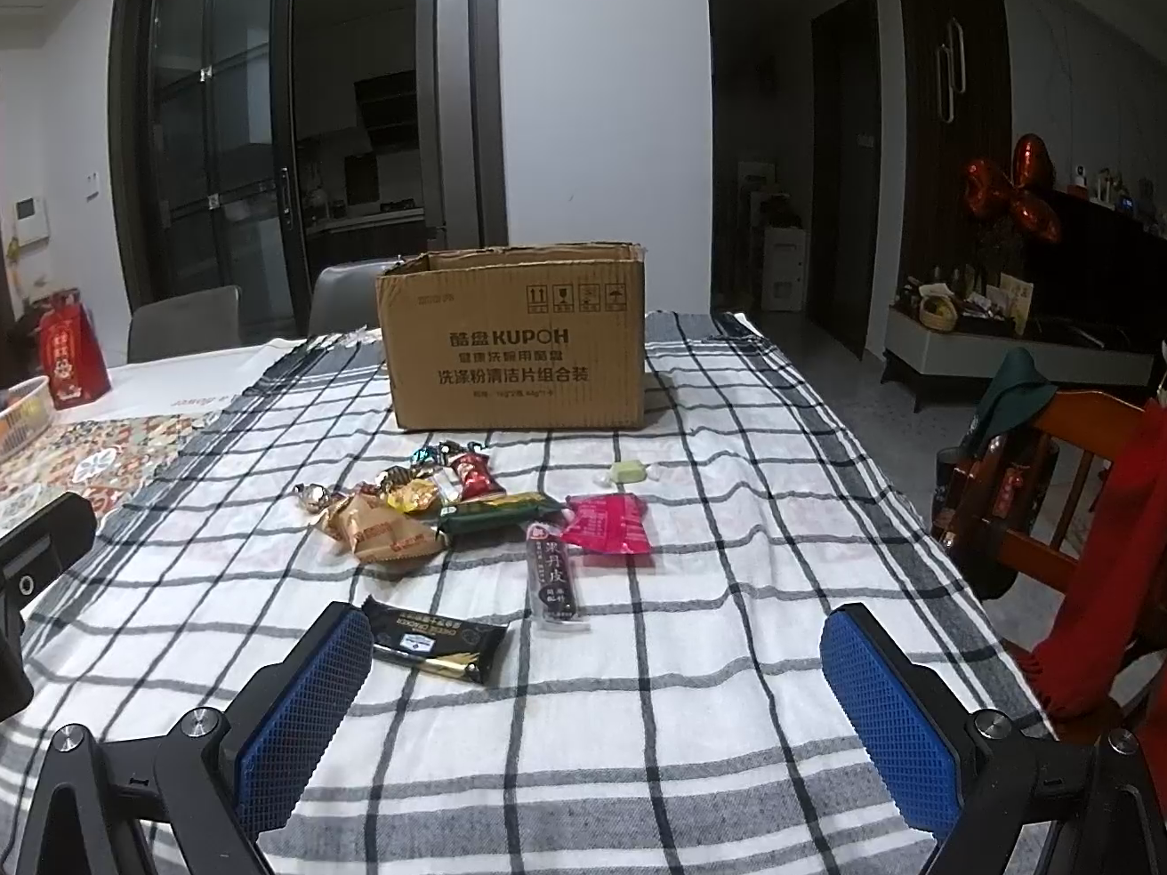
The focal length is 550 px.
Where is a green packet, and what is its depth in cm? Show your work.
Position in the image: (478, 514)
Opposite edges: (436, 522), (555, 500)
Size in the image = sqrt((555 - 436)^2 + (522 - 500)^2) = 121 px
Actual size ≈ 8.1 cm
Depth = focal length * actual size / size in the image = 550 * 8.1 / 121 = 36.8 cm
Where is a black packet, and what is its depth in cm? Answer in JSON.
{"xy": [447, 646], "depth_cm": 26.5}
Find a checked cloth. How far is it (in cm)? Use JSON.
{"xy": [655, 799], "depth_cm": 19.5}
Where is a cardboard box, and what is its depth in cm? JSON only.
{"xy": [497, 338], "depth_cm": 45.3}
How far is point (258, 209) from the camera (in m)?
1.503
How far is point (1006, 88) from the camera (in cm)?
170.1
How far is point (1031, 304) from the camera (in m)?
1.974
